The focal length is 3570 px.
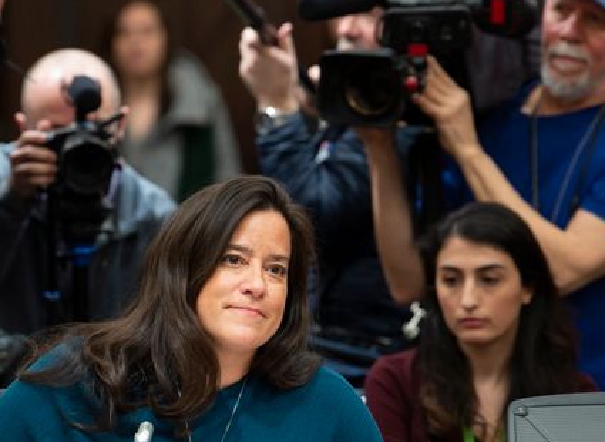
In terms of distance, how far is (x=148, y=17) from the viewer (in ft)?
41.5

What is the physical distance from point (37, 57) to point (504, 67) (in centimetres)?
625

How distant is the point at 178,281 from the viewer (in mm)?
5596

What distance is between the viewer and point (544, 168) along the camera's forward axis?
26.0 feet

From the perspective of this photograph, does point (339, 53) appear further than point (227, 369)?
Yes

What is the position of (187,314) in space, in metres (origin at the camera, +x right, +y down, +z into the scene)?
(-0.18, 0.15, 5.58)

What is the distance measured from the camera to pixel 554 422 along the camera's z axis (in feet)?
20.2

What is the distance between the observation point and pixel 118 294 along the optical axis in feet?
28.0

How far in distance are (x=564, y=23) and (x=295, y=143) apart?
0.69m

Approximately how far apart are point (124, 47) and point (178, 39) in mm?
1559

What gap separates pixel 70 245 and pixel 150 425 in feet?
8.40

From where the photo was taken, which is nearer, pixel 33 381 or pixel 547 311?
pixel 33 381

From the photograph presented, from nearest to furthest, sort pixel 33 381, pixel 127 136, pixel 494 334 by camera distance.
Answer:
pixel 33 381 < pixel 494 334 < pixel 127 136

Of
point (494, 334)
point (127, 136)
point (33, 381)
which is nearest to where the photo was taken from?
point (33, 381)

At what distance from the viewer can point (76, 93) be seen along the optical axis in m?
7.85

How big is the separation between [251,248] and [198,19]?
872cm

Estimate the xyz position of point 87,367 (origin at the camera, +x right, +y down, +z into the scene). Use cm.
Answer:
(-34, 23, 555)

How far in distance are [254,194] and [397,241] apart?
207 cm

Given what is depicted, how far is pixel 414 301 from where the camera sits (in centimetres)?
781

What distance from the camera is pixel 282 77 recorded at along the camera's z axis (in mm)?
8233

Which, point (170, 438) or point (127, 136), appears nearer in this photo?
point (170, 438)

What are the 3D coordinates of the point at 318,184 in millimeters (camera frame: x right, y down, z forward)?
(35, -82, 8021)

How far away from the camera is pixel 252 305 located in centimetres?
557
